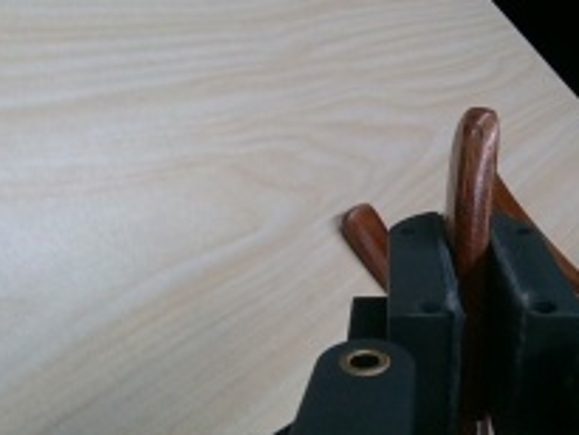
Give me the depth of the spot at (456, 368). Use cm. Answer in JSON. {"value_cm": 7.7}
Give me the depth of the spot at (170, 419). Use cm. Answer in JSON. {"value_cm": 15.1}
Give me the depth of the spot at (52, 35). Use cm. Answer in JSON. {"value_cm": 20.8}
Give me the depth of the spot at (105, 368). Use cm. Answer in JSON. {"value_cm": 15.2}
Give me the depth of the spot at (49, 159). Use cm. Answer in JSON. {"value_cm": 18.0}
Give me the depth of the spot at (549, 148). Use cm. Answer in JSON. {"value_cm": 35.6}
